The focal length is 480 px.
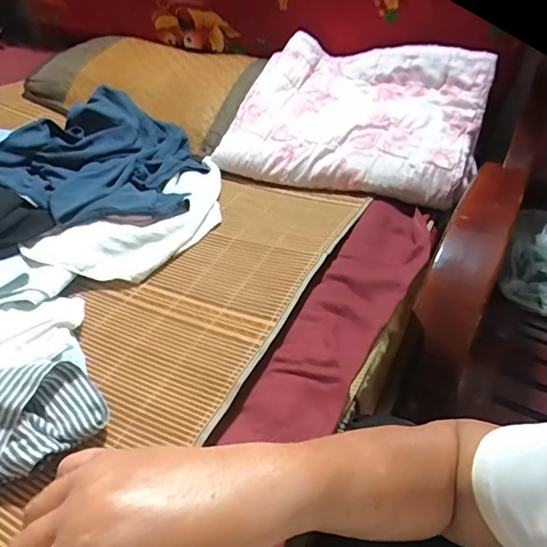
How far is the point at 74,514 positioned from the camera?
0.220 meters

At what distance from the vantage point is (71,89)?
112.1 centimetres

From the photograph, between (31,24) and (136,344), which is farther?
(31,24)

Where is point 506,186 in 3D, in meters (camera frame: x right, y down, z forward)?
(0.345, -0.129, 0.717)

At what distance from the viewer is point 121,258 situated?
0.702 meters

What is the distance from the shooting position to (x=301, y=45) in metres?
1.006

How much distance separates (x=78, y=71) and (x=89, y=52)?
0.076 m

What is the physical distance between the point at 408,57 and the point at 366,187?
300mm

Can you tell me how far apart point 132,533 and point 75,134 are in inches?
33.54

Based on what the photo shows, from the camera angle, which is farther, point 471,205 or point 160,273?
point 160,273

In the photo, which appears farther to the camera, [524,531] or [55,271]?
[55,271]

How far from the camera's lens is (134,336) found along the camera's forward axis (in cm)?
61.3

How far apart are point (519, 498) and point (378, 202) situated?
547 millimetres

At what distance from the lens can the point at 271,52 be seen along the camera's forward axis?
3.548 ft

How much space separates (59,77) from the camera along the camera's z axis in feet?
3.731

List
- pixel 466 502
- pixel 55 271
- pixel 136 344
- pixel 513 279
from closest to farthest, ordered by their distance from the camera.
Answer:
pixel 466 502, pixel 136 344, pixel 55 271, pixel 513 279

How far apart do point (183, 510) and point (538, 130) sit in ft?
2.414

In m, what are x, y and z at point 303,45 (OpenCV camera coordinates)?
(0.063, -0.475, 1.004)

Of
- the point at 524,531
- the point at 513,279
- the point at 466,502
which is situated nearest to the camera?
the point at 524,531

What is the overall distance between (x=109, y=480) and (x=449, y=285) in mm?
419

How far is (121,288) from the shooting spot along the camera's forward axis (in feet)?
2.258

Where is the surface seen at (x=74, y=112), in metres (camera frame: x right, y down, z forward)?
(-0.413, -0.336, 1.006)

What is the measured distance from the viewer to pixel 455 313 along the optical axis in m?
0.550
